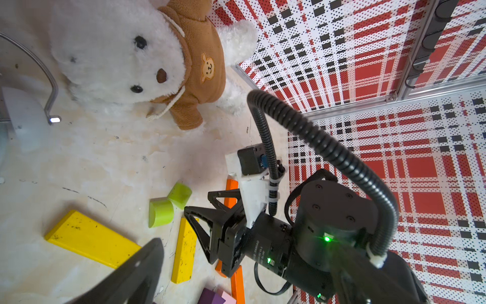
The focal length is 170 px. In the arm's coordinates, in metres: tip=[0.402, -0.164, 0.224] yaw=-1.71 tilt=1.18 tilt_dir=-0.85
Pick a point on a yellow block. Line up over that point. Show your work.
Yellow block: pixel (81, 235)
Where the gripper would land: (103, 228)
Offset right in the image ≈ -0.017 m
Offset up in the image ≈ -0.004 m
Image right, in the arm's axes = (cos(yaw), sin(yaw)) = (cos(-1.71), sin(-1.71)) = (-0.139, -0.990)
Image up, in the arm's axes = (-sin(yaw), cos(yaw)) = (0.990, -0.139)
Move = offset right × image right + offset up × image up = -0.017 × (-0.139, -0.990) + (-0.004) × (0.990, -0.139) = (-0.002, 0.017) m
Goal = tip + move = (0.402, -0.164) + (-0.002, 0.017) = (0.400, -0.147) m
Distance to move = √((-0.002)² + 0.017²) = 0.017 m
Lined up before moving (within 0.02 m)? 0.017 < 0.02, so yes
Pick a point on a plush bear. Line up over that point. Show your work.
Plush bear: pixel (132, 53)
Where the gripper would land: (103, 228)
Offset right in the image ≈ -0.036 m (measured in the arm's xy plane; from this camera angle, the point appears right of the landing spot)
Offset up in the image ≈ 0.158 m
Image right, in the arm's axes = (cos(yaw), sin(yaw)) = (cos(-1.71), sin(-1.71)) = (-0.139, -0.990)
Image up, in the arm's axes = (-sin(yaw), cos(yaw)) = (0.990, -0.139)
Move = offset right × image right + offset up × image up = -0.036 × (-0.139, -0.990) + 0.158 × (0.990, -0.139) = (0.161, 0.014) m
Goal = tip + move = (0.402, -0.164) + (0.161, 0.014) = (0.563, -0.150) m
Distance to move = √(0.161² + 0.014²) = 0.162 m
Lined up before moving (within 0.02 m)? 0.162 ≥ 0.02, so no
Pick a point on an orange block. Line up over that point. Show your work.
Orange block: pixel (238, 295)
Where the gripper would land: (103, 228)
Offset right in the image ≈ 0.288 m
Offset up in the image ≈ -0.152 m
Image right, in the arm's axes = (cos(yaw), sin(yaw)) = (cos(-1.71), sin(-1.71)) = (-0.139, -0.990)
Image up, in the arm's axes = (-sin(yaw), cos(yaw)) = (0.990, -0.139)
Move = offset right × image right + offset up × image up = 0.288 × (-0.139, -0.990) + (-0.152) × (0.990, -0.139) = (-0.191, -0.264) m
Goal = tip + move = (0.402, -0.164) + (-0.191, -0.264) = (0.211, -0.428) m
Distance to move = √((-0.191)² + (-0.264)²) = 0.326 m
Lined up before moving (within 0.02 m)? 0.326 ≥ 0.02, so no
